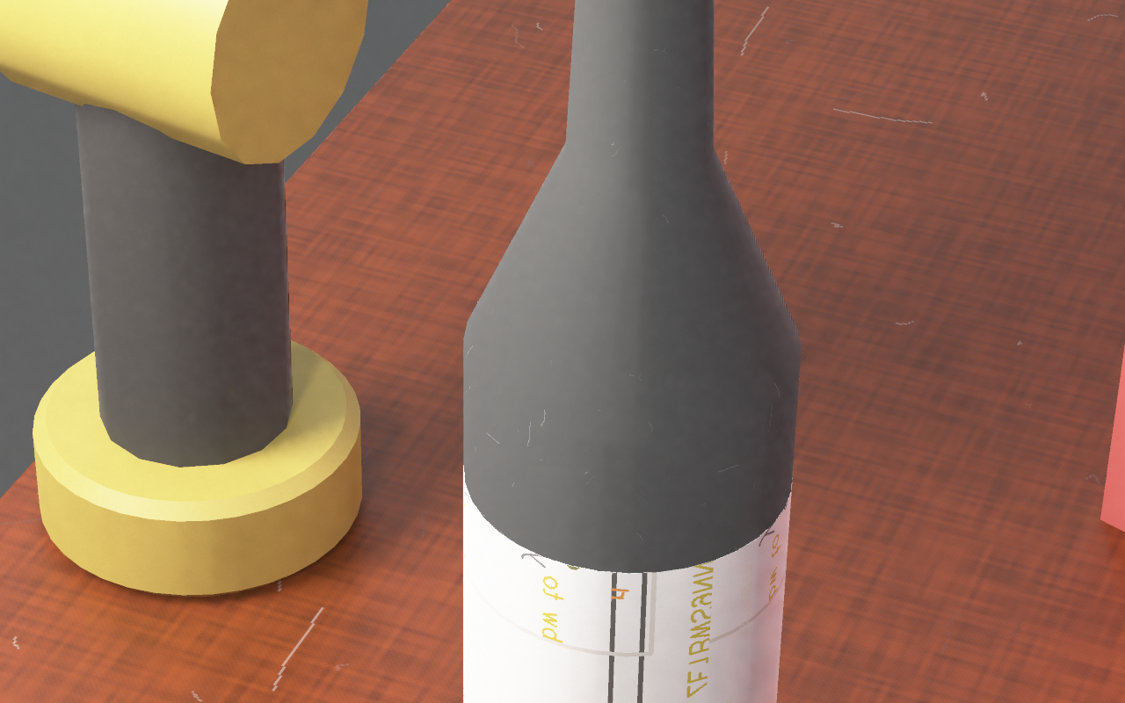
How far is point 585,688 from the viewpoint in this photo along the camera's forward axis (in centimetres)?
75.9

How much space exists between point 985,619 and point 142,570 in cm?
24.3

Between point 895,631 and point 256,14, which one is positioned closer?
point 256,14

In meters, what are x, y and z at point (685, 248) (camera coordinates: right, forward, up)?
(0.026, 0.711, 0.022)

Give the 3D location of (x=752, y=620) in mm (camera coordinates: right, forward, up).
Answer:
(44, 763, -62)

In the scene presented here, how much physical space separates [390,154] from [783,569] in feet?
1.382

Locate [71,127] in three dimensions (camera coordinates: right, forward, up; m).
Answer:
(-0.405, 2.744, 0.184)

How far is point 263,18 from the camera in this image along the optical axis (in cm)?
86.6

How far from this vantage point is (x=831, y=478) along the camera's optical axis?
1014 millimetres

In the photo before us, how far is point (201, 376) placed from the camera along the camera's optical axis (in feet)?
3.078

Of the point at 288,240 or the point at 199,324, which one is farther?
the point at 288,240

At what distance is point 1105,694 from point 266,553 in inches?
9.51

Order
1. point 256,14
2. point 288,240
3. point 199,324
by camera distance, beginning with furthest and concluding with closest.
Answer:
point 288,240, point 199,324, point 256,14

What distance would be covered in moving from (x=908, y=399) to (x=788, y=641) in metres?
0.126

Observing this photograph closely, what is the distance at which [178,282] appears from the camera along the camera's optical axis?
0.919 meters

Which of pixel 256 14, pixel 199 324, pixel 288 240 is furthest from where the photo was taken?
pixel 288 240

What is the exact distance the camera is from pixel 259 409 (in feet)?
3.131

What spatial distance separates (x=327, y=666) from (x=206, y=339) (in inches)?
3.87

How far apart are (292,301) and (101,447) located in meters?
0.139

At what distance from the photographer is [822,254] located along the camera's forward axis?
1114mm

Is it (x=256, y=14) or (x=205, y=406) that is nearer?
(x=256, y=14)

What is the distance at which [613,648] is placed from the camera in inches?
29.56

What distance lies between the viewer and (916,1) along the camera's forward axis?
125.6 cm
